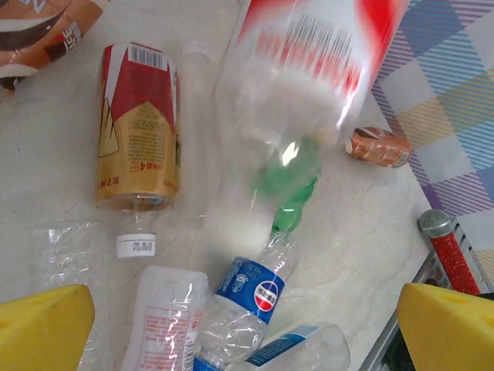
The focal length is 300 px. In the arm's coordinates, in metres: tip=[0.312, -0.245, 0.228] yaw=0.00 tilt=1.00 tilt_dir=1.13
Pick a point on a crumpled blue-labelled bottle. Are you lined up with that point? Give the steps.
Crumpled blue-labelled bottle: pixel (258, 290)
Going straight down, the gripper lands at: (106, 311)
Gap right in the image ~ 0.114 m
Gap up in the image ~ 0.018 m
Image right, in the arm's axes = (cos(yaw), sin(yaw)) = (cos(0.00), sin(0.00)) = (1.000, 0.000)
Image up, in the arm's axes = (-sin(yaw), cos(yaw)) = (0.000, 1.000)
Move = gap right * image right + gap up * image up = 0.114 * (1.000, 0.000) + 0.018 * (0.000, 1.000) = (0.114, 0.018) m
New position = tip + move = (0.312, -0.245) + (0.114, 0.018) = (0.426, -0.227) m
Distance to move = sqrt(0.114**2 + 0.018**2) = 0.115 m
Lined up (within 0.02 m)? 0.115 >= 0.02, so no
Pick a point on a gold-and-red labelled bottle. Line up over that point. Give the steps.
Gold-and-red labelled bottle: pixel (139, 127)
Going straight down, the gripper lands at: (106, 311)
Gap right in the image ~ -0.011 m (measured in the arm's xy plane; from this camera angle, the point appears right of the landing spot)
Gap up in the image ~ 0.136 m
Image right, in the arm's axes = (cos(yaw), sin(yaw)) = (cos(0.00), sin(0.00)) = (1.000, 0.000)
Image up, in the arm's axes = (-sin(yaw), cos(yaw)) = (0.000, 1.000)
Move = gap right * image right + gap up * image up = -0.011 * (1.000, 0.000) + 0.136 * (0.000, 1.000) = (-0.011, 0.136) m
New position = tip + move = (0.312, -0.245) + (-0.011, 0.136) = (0.301, -0.109) m
Distance to move = sqrt((-0.011)**2 + 0.136**2) = 0.136 m
Lined up to begin with (within 0.02 m)? 0.136 >= 0.02, so no
